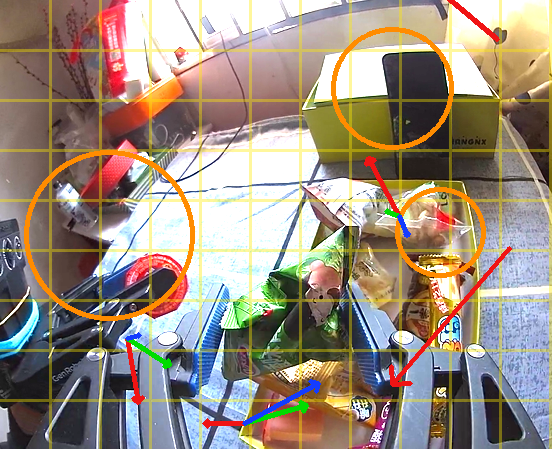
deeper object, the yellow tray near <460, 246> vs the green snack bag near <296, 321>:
yellow tray
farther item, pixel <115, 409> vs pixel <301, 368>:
pixel <301, 368>
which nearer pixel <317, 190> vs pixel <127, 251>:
pixel <317, 190>
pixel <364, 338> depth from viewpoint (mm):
76
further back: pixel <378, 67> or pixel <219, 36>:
pixel <219, 36>
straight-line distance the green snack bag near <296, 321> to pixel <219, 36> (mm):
735
